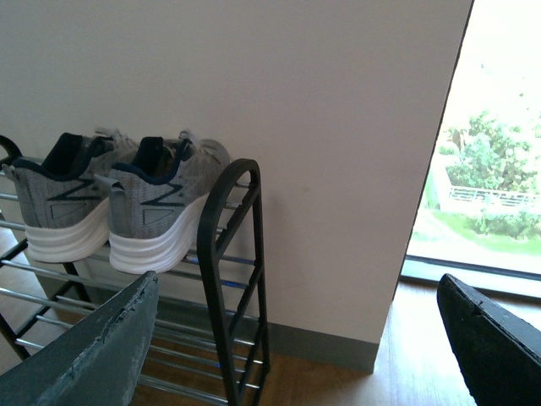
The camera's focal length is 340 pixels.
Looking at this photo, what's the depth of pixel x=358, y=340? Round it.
79 centimetres

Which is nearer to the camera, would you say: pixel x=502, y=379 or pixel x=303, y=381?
pixel x=502, y=379

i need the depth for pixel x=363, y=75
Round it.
47 centimetres

